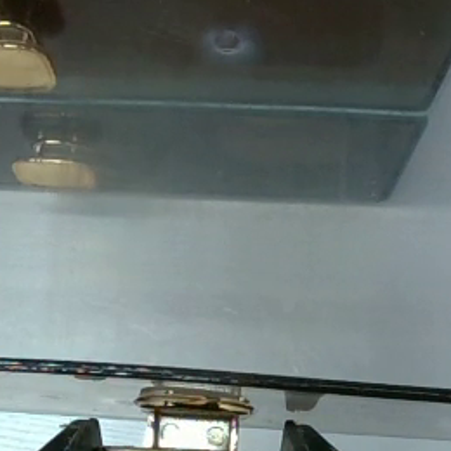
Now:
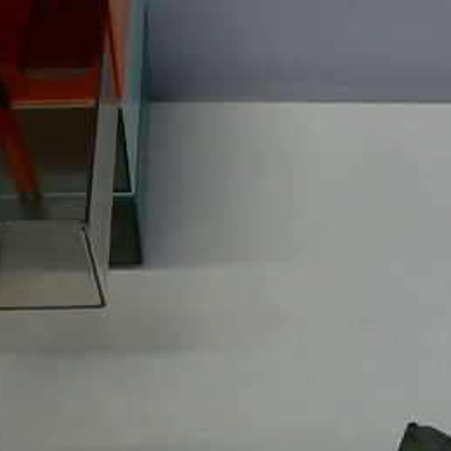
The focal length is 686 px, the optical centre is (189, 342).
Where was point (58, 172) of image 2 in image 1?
[317, 78]
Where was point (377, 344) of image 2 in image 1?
out of view
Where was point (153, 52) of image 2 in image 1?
out of view
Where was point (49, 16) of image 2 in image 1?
out of view
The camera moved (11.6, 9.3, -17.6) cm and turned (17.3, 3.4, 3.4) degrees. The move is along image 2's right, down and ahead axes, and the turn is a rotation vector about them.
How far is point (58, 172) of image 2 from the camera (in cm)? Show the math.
Same point in image 1: (317, 78)
Lens distortion: small
Corrected for the turn = (317, 78) rotated by (-17.3, -3.4, -3.4) degrees = (259, 293)
Shift in x = 259 − 58 = 201 px
Pixels from centre = 259 − 189 = 70 px
Depth = (focal length × move right − pixels from centre × move ahead) ÷ shift = (686 × 11.6 − 70 × (-17.6)) ÷ 201 = (7957.6 − (-1232)) ÷ 201 = 9189.6 ÷ 201 = 45.7 cm
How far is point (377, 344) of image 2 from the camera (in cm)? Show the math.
Same point in image 1: out of view, so can't triangulate
Depth by eye ≈ 51.0 cm
